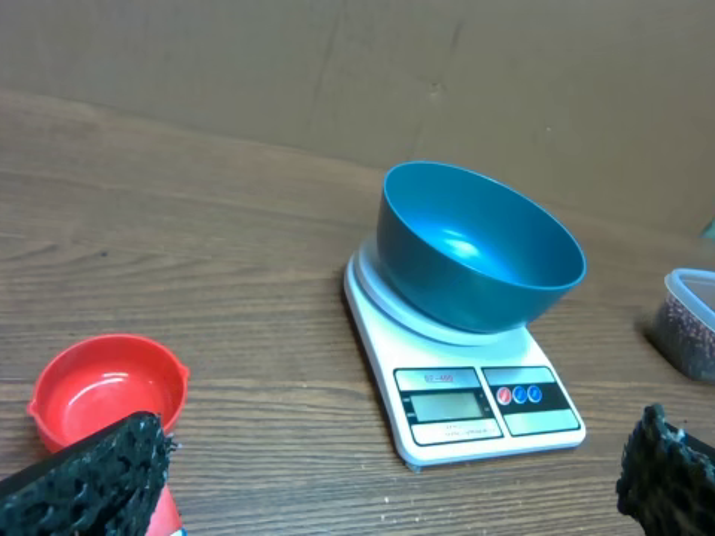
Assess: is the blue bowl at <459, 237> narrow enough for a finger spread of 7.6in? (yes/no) Yes.
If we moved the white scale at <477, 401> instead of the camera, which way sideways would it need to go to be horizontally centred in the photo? Left.
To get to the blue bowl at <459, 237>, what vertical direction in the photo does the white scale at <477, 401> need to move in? Up.
